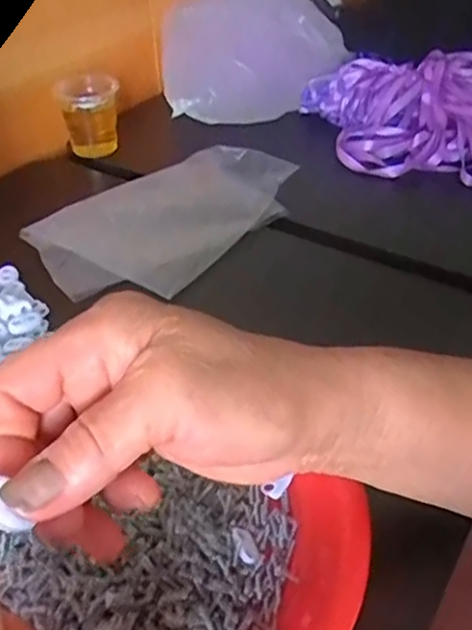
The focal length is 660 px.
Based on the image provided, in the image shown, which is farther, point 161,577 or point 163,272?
point 163,272

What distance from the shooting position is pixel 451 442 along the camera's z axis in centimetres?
26.7

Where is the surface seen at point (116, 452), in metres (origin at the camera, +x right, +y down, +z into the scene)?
(-0.039, 0.045, 0.217)

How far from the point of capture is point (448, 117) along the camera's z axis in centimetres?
62.5

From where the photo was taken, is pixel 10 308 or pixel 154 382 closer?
pixel 154 382

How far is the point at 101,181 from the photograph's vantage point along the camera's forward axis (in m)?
0.659

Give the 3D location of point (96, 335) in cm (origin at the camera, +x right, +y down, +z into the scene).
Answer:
(-4.7, 0.7, 22.3)

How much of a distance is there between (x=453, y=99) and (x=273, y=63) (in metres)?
0.186

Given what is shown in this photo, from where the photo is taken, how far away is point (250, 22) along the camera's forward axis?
26.76 inches

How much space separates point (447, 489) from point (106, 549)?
0.470 ft

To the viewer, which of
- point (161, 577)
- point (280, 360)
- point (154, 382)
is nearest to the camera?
point (154, 382)

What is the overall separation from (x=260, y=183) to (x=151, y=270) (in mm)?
153

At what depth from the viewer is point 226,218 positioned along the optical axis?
1.832 ft

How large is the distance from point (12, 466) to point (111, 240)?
0.304 meters

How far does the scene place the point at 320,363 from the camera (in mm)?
246

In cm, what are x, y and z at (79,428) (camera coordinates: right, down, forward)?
(-5.1, 3.7, 21.8)

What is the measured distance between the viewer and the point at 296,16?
664 mm

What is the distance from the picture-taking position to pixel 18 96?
0.710 metres

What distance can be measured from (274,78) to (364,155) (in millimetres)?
143

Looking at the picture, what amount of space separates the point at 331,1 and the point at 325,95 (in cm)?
16.8

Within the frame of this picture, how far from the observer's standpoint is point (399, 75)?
2.168 feet

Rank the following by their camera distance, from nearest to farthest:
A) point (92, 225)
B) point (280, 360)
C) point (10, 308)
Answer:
point (280, 360), point (10, 308), point (92, 225)

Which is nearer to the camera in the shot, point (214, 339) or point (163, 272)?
point (214, 339)
